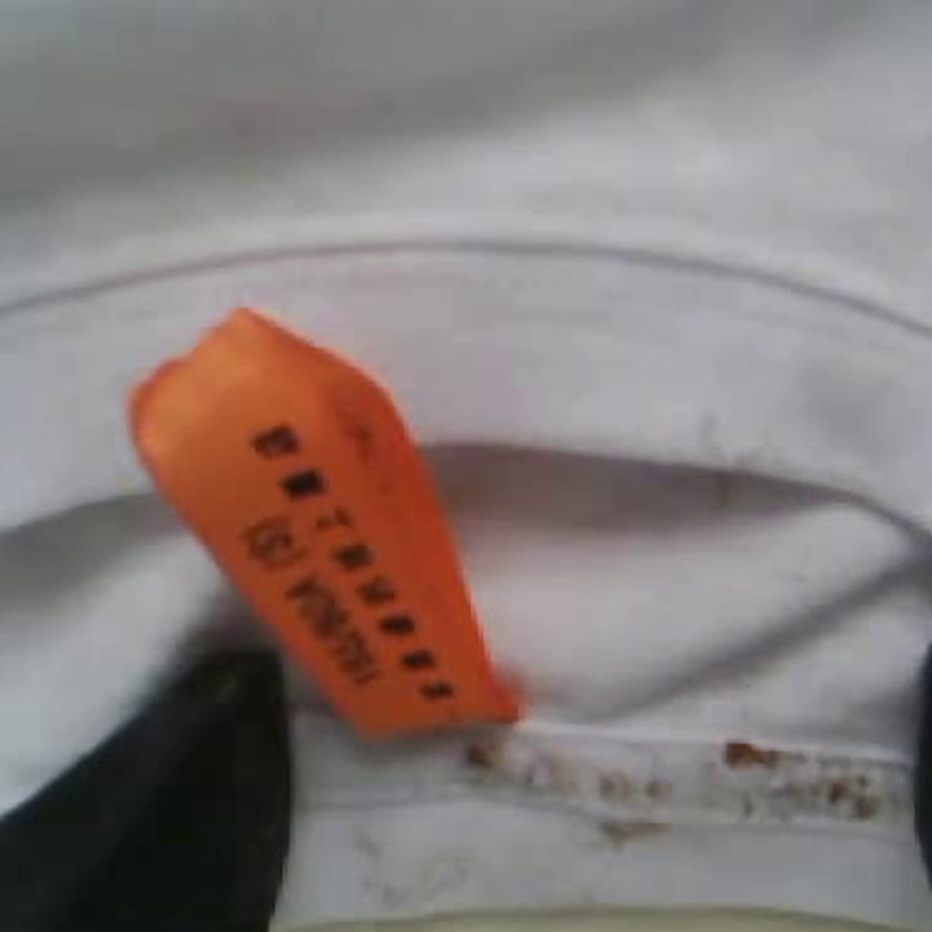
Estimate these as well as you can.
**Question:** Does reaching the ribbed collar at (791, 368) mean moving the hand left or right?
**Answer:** Right

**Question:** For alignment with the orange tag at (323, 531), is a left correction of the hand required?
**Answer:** Yes

